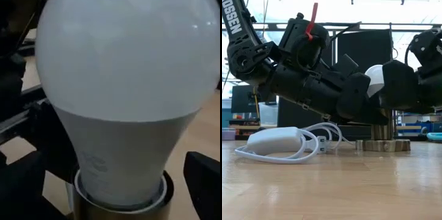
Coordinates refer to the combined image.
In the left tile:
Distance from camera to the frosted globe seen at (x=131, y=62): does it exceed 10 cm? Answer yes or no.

No

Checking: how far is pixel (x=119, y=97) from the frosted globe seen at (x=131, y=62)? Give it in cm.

Around 1.0 cm

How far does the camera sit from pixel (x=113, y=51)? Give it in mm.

Around 68 mm

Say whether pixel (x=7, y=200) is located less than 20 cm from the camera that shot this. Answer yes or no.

Yes

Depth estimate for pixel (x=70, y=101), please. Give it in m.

Around 0.074 m

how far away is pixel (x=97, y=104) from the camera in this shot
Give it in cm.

Around 7.2 cm

